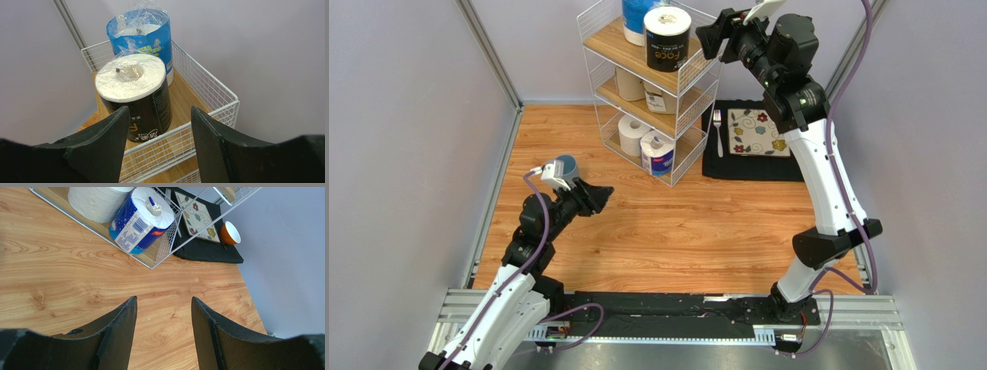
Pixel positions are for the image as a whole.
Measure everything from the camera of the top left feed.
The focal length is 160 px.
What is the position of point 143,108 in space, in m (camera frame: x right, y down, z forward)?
(-0.020, 0.021, 0.206)

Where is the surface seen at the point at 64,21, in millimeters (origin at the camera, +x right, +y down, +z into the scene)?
(-420, -306, 714)

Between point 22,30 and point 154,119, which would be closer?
point 154,119

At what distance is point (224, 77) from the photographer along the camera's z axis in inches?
19.57

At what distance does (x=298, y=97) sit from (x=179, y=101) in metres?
0.34

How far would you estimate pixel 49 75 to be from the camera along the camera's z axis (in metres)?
0.71

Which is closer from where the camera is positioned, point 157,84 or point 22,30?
point 157,84

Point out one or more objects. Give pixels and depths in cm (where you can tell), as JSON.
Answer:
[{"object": "shelf", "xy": [208, 85]}, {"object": "dark-wrapped roll", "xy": [131, 80], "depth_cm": 21.2}, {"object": "blue-wrapped roll", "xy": [152, 46], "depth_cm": 26.0}]

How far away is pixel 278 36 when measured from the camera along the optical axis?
0.36 metres

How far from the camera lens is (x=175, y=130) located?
0.20m

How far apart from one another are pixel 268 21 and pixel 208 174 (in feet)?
1.26

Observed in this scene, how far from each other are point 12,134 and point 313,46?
988 mm

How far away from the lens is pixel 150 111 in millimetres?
214

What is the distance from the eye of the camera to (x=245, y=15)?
0.37 meters

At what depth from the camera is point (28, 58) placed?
0.63 metres

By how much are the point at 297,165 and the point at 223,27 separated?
429 mm

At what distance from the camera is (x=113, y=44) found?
0.27 meters

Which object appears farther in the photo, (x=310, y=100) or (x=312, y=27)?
(x=310, y=100)
